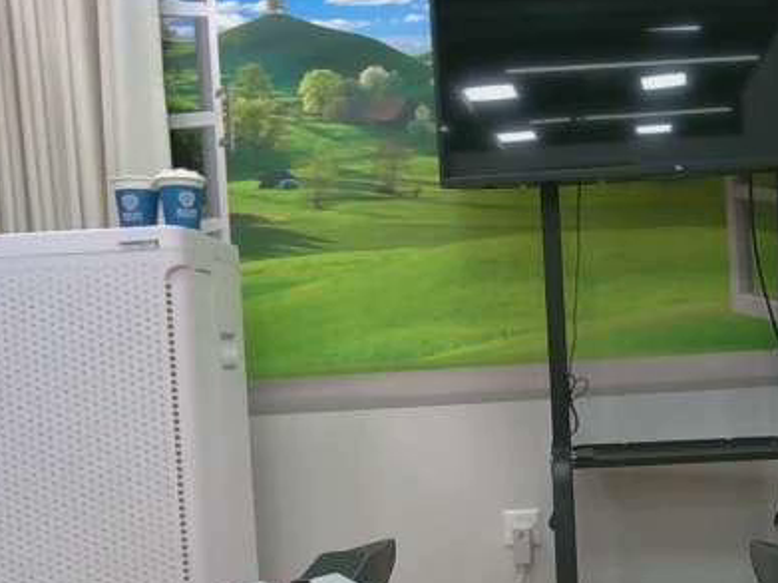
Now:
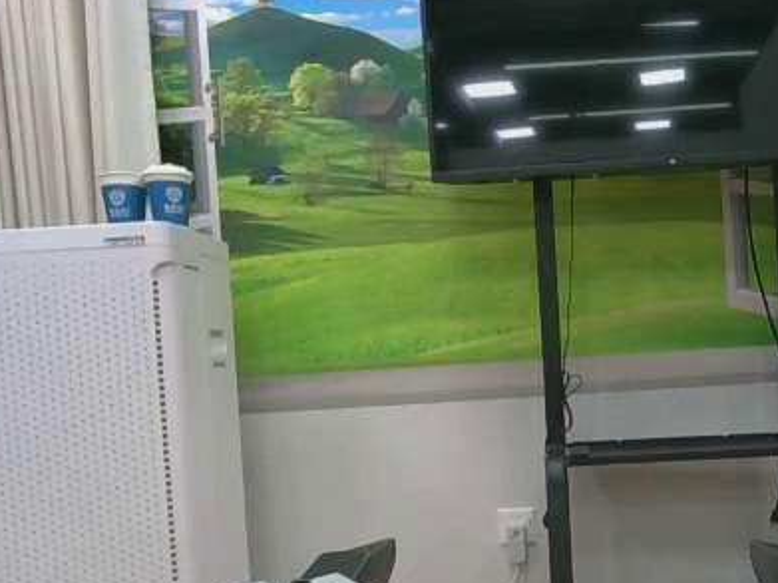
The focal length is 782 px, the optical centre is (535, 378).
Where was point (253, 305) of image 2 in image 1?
[263, 308]
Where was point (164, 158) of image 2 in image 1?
[175, 162]
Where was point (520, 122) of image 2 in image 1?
[522, 126]
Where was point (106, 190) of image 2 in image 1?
[119, 194]
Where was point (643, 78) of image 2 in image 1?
[645, 82]
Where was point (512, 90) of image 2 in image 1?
[513, 94]
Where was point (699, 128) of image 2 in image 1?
[701, 133]
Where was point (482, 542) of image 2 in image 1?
[488, 543]
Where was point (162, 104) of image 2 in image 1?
[173, 109]
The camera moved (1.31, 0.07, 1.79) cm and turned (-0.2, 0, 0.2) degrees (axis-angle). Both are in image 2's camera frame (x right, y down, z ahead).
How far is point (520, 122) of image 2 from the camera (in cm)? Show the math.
Same point in image 1: (522, 126)
Lens distortion: small
Without the rotation = (522, 126) rotated by (0.2, 0, -0.2) degrees = (521, 123)
Disparity in x = 521 - 520 = 1 px, too small to triangulate
Depth by eye ~ 152.0 cm
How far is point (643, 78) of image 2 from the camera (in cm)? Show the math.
Same point in image 1: (645, 82)
Lens distortion: small
Without the rotation = (645, 82) rotated by (0.2, 0, -0.2) degrees = (644, 78)
Disparity in x = 644 - 643 = 1 px, too small to triangulate
Depth by eye ~ 150.7 cm
